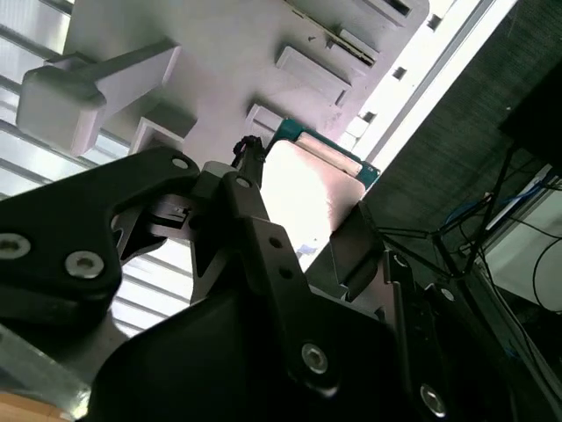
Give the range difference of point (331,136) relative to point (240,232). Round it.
Point (331,136) sits 20 centimeters further back.

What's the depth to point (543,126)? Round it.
It's roughly 106 centimeters from the lens.

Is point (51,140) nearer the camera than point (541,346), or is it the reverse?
Point (51,140), I think.

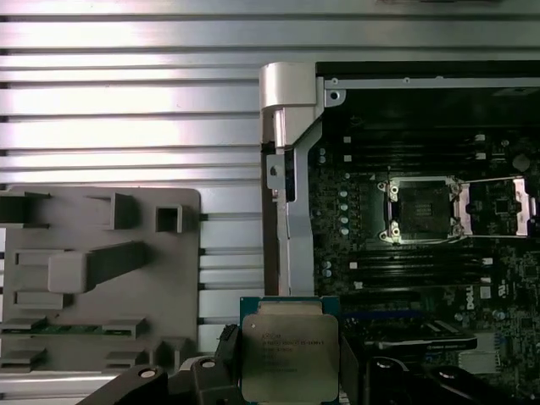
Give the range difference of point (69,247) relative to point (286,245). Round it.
Point (69,247) sits 15 centimeters further back.

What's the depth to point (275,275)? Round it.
It's roughly 37 centimeters from the lens.

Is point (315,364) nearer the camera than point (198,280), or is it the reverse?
Point (315,364), I think.

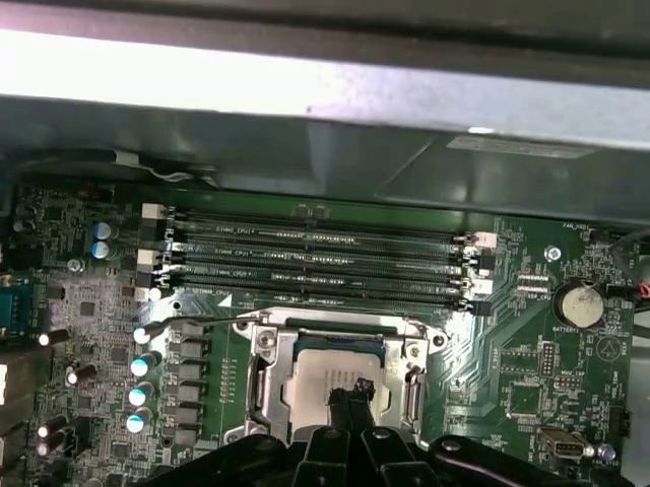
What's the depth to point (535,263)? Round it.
It's roughly 20 centimeters from the lens.

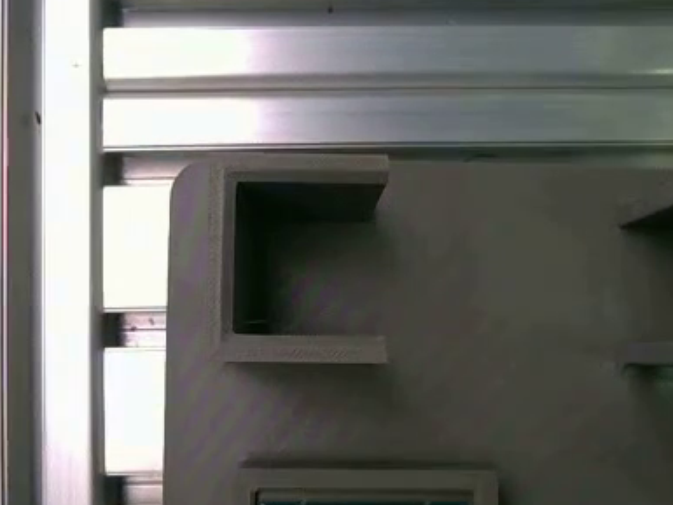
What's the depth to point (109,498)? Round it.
It's roughly 16 centimeters from the lens.

